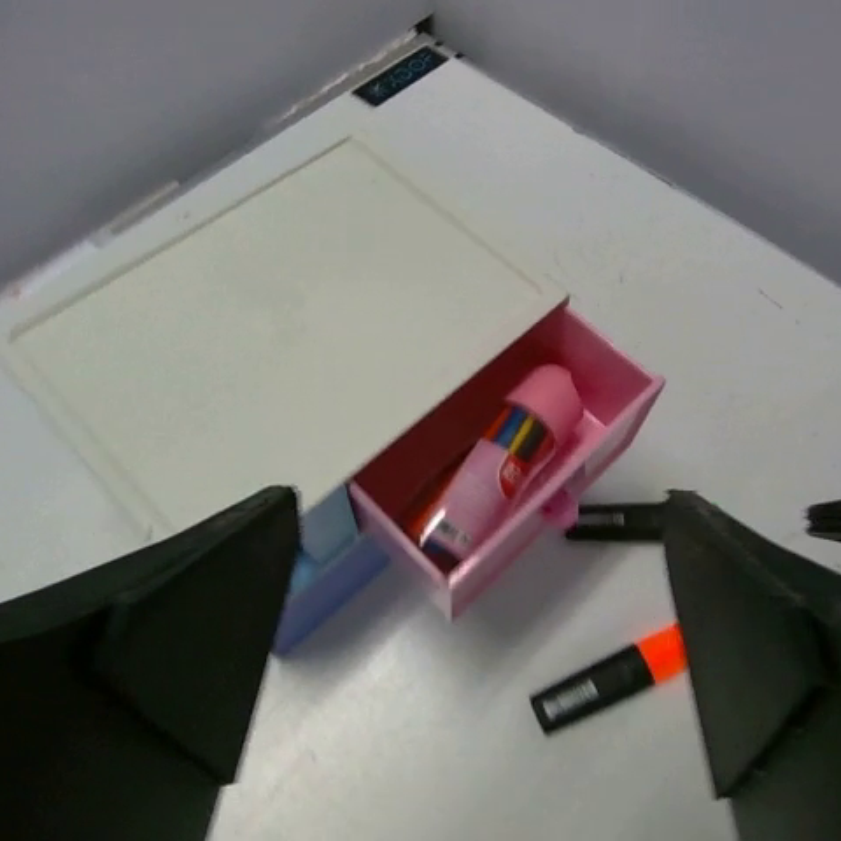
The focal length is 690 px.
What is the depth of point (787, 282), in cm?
58.9
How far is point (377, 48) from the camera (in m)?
0.706
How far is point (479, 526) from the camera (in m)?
0.336
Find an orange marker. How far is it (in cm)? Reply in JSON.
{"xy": [649, 661], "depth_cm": 41.6}
